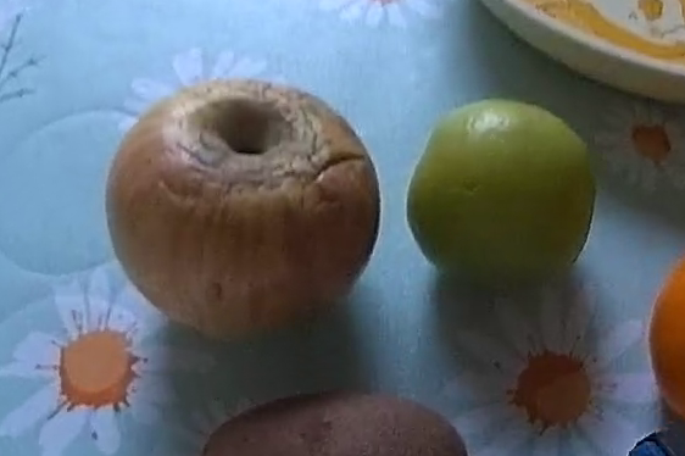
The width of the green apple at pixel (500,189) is 4.9 cm.
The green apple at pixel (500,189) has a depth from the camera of 18.2 cm.
